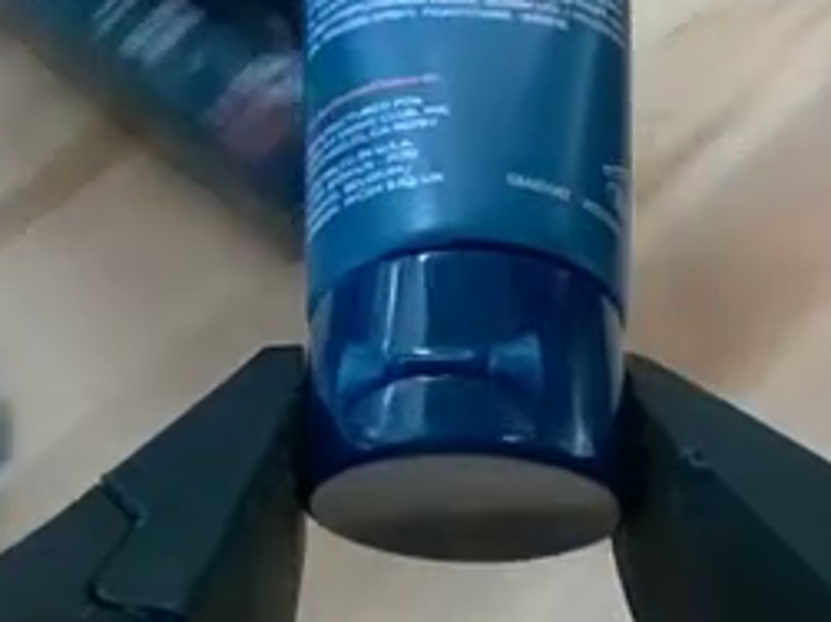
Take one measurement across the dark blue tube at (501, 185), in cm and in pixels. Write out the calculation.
True span ≈ 3.0 cm
Edge pixels: (306, 185), (627, 185)
Span in the image = 627 − 306 = 321 px
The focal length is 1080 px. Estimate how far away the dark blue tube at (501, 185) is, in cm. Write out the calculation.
Depth = focal length × true span ÷ span in the image = 1080 × 3.0 ÷ 321 = 10.1 cm
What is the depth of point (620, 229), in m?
0.098
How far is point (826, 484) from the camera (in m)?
0.075
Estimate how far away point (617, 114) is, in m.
0.100
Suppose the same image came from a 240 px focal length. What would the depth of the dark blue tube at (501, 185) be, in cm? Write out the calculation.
Depth = focal length × true span ÷ span in the image = 240 × 3.0 ÷ 321 = 2.2 cm
